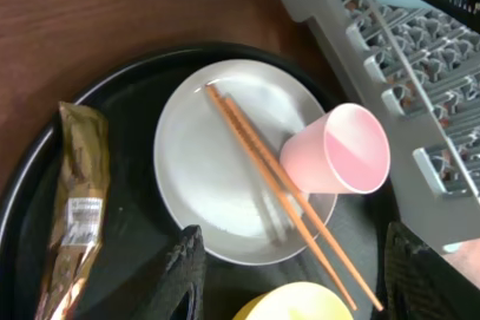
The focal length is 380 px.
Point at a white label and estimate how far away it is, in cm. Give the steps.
Pixel: (83, 207)
Edges: (79, 244), (85, 197)
Apparent size = √((85 - 79)² + (244 - 197)²) = 47 px
True size ≈ 3.0 cm
Depth = focal length · true size / apparent size = 380 · 3.0 / 47 = 24.3 cm
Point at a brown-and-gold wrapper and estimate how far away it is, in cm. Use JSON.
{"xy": [83, 176], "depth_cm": 25.8}
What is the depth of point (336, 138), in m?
0.36
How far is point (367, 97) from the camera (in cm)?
42.7
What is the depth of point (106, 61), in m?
0.33
